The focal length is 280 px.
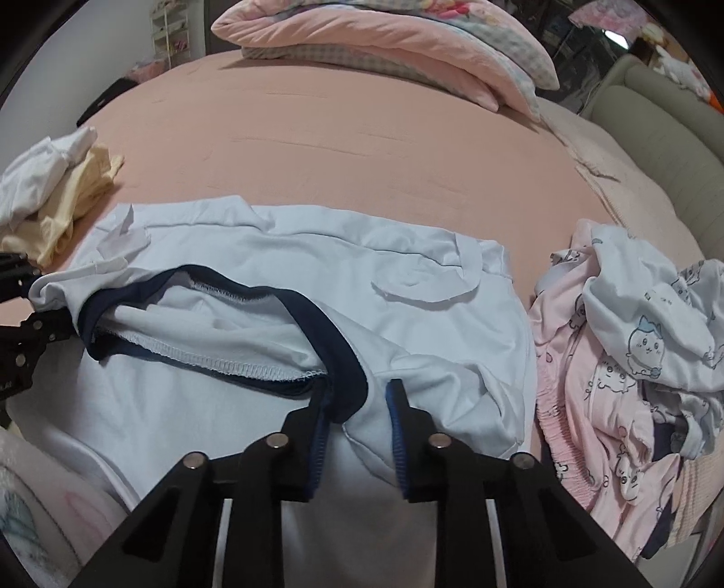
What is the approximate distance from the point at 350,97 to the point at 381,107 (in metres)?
0.067

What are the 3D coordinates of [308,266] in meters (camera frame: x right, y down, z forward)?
(-0.035, -0.031, 0.177)

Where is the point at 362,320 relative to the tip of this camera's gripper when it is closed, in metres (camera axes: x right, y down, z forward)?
(-0.001, -0.033, 0.032)

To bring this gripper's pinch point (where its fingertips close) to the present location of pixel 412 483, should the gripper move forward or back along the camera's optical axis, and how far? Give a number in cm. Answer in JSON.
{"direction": "back", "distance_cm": 6.5}

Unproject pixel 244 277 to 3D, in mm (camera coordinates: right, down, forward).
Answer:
(-76, -23, 167)

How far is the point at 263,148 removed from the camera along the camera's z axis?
0.839ft

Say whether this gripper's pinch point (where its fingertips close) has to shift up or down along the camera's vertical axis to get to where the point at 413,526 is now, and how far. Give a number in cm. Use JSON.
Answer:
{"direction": "down", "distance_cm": 7.2}

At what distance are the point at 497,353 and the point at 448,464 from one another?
10.5cm

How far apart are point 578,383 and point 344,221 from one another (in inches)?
7.79

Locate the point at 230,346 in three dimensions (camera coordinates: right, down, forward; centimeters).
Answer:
(-6.9, 1.7, 13.3)

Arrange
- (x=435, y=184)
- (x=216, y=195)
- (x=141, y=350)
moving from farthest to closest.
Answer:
(x=435, y=184), (x=216, y=195), (x=141, y=350)

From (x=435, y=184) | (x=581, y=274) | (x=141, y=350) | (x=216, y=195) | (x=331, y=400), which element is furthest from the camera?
(x=435, y=184)

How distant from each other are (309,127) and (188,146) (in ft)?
0.527

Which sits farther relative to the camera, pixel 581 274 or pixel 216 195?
pixel 216 195

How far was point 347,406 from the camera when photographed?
116 mm

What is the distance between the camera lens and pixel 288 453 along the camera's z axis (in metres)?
0.073

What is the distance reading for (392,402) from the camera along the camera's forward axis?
0.106 meters

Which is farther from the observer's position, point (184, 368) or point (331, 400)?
point (184, 368)

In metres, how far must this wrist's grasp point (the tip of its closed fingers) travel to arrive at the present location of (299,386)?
0.034

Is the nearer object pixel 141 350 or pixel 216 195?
pixel 141 350

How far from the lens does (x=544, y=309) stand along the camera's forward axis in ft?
0.561

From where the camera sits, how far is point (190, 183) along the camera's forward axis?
0.711ft

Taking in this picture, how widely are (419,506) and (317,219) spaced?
0.196 m

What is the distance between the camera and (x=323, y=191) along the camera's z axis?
8.81 inches

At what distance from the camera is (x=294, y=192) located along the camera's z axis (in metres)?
0.219

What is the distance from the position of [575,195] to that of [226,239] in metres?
0.497

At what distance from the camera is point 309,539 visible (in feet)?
0.338
